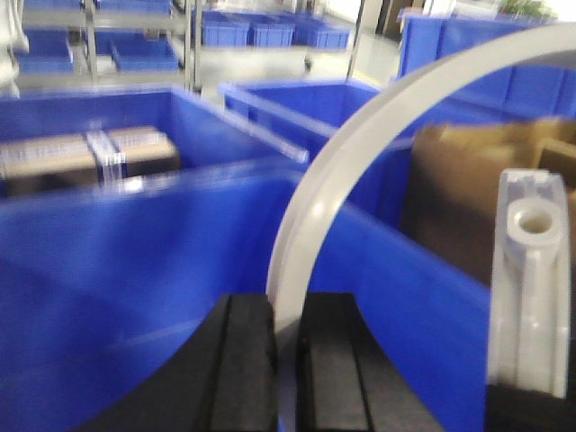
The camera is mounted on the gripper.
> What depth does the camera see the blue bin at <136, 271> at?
approx. 424 mm
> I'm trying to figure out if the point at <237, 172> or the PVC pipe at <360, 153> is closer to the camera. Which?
the PVC pipe at <360, 153>
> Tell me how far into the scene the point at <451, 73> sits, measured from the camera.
approx. 109 mm
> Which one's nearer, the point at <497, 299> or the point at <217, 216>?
the point at <497, 299>
